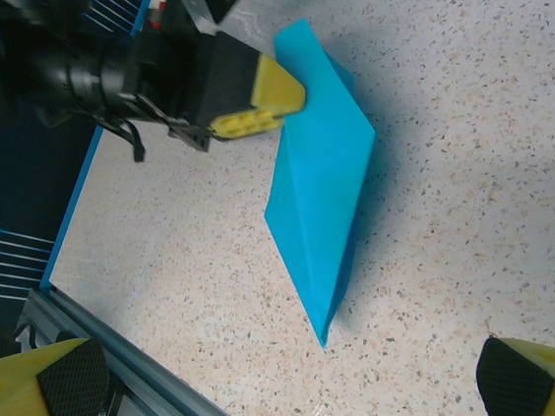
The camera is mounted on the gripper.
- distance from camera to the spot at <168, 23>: 226 mm
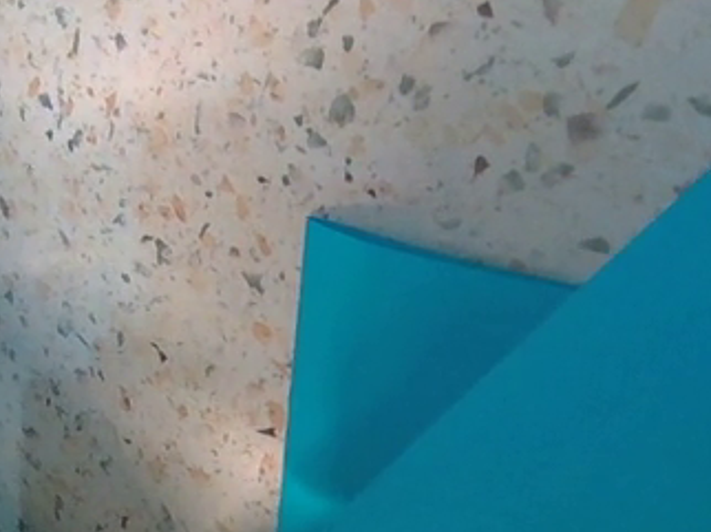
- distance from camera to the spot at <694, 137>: 80 mm
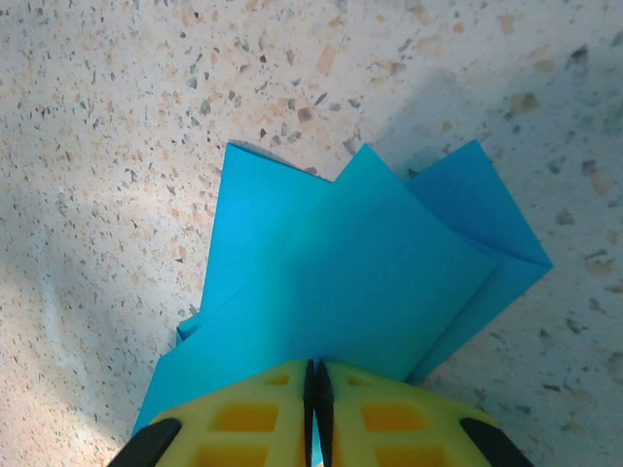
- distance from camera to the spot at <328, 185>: 80 mm
